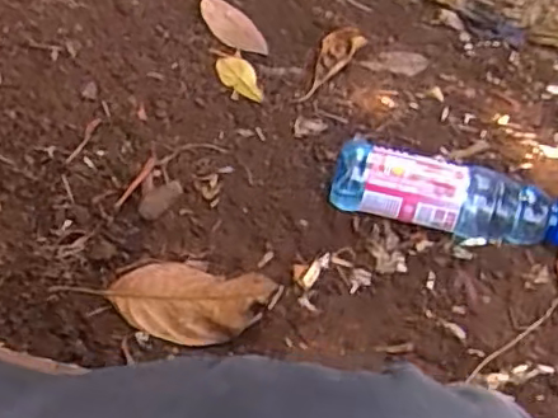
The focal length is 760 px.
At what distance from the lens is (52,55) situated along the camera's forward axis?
2.575 ft

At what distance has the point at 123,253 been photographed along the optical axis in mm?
651

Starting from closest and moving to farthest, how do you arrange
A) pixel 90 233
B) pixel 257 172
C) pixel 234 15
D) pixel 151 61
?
pixel 90 233, pixel 257 172, pixel 151 61, pixel 234 15

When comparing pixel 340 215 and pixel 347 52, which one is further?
pixel 347 52

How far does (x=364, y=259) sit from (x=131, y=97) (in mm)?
295

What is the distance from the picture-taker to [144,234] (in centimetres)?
66.8

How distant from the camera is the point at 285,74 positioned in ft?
2.802

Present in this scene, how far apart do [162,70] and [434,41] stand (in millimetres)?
372

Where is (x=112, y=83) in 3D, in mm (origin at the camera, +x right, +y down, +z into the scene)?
(-171, -129, 784)

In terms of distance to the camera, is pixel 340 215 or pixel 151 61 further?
pixel 151 61

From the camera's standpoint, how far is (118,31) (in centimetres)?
84.0

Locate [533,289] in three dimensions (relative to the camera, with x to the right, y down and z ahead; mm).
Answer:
(230, 72, 679)

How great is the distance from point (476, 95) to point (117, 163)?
445 millimetres

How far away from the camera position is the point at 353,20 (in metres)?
0.993

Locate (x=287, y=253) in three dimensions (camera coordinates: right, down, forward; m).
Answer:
(0.008, 0.039, 0.667)

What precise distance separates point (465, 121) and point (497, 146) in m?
0.053

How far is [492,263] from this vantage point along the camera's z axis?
0.694 metres

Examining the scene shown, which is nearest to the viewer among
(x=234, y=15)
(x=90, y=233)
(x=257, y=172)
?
(x=90, y=233)

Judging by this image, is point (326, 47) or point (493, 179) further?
point (326, 47)

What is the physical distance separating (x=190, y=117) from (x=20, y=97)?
0.164 meters

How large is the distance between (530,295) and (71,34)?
529mm

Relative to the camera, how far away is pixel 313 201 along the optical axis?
2.364ft

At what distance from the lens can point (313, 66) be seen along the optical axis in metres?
0.877
